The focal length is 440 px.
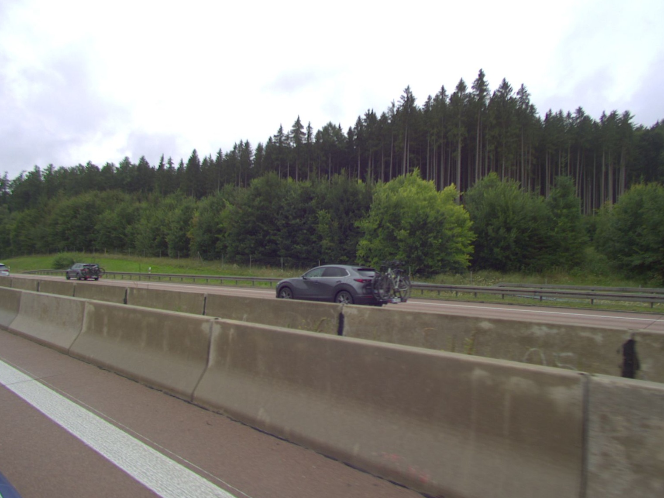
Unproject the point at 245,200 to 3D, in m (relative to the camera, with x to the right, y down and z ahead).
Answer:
(-10.51, -5.67, 52.98)

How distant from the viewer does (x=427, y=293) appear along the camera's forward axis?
1192 centimetres

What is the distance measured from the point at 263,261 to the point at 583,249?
113 ft

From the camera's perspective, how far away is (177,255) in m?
65.0

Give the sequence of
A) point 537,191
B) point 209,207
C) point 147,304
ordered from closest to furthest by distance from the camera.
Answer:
point 147,304 → point 537,191 → point 209,207

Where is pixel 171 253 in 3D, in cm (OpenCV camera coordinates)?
(-2402, 61, 6469)

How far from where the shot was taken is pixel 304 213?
170 feet

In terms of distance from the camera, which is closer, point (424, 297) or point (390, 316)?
point (424, 297)

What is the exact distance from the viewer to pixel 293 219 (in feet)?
165

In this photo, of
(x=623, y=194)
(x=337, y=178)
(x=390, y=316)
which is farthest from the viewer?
(x=337, y=178)

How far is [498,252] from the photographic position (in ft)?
133

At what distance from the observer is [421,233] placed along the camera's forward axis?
1530 inches

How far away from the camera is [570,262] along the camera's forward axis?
4140cm

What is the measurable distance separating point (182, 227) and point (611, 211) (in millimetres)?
54445

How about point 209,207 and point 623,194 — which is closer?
point 623,194

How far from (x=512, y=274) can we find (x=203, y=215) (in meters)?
41.1

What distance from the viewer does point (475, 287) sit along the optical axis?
39.3 feet

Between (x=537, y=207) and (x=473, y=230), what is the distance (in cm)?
725

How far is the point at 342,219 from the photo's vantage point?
46.1 meters

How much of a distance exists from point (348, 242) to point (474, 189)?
14.4 m

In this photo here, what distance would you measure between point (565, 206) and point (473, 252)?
11837 millimetres

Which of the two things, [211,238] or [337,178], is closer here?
[337,178]

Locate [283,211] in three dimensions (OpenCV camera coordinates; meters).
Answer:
(-5.66, -4.25, 51.16)
